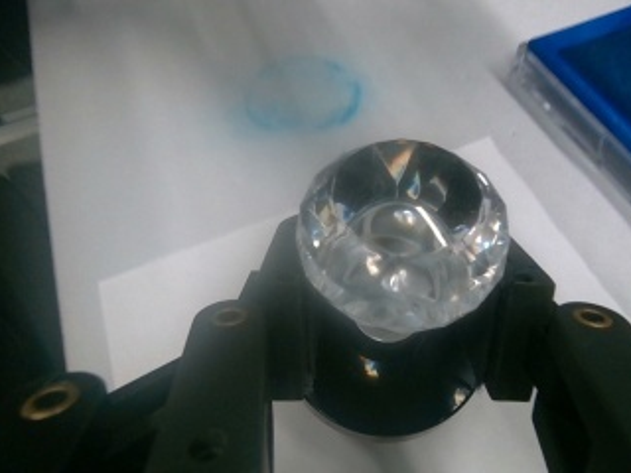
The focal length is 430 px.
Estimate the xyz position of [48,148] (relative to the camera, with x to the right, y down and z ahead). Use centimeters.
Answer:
(-10.6, -3.5, 17.9)

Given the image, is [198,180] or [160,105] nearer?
[198,180]

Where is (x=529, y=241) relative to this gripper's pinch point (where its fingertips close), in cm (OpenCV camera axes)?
(5.2, -0.5, 2.4)

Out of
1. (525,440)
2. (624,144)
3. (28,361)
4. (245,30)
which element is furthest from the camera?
(245,30)

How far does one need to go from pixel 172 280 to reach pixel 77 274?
0.108ft

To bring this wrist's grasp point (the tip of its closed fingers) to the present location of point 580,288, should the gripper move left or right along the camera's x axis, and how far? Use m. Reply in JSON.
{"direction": "right", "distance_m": 0.064}

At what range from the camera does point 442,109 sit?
16.7cm

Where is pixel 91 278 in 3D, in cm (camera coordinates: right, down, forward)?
(-7.4, 1.4, 14.8)

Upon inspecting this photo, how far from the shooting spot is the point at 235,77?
18.8 centimetres

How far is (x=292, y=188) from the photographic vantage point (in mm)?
156

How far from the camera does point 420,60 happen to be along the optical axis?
7.17 inches

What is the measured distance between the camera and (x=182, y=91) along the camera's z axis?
0.615ft

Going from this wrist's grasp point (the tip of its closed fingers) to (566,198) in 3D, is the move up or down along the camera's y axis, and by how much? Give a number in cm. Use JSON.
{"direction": "up", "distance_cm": 2.0}

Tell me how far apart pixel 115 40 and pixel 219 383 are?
20.7 cm

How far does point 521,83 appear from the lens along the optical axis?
0.169 m

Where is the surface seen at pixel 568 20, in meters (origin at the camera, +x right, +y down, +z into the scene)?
(0.115, -0.098, 0.185)

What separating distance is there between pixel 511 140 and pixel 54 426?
0.158 metres

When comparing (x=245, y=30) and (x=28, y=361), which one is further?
(x=245, y=30)

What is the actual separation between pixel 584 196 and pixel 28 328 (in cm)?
22.8

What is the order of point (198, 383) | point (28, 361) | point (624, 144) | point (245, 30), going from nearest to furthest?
point (198, 383) → point (624, 144) → point (28, 361) → point (245, 30)

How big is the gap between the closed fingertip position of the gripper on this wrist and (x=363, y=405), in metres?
0.039

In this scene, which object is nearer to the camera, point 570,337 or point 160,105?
point 570,337

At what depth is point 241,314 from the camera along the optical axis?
0.072 metres

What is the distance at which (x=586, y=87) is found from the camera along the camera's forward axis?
5.75 inches

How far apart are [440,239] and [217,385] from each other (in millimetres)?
40

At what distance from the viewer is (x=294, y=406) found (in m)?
0.119

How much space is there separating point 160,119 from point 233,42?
52mm
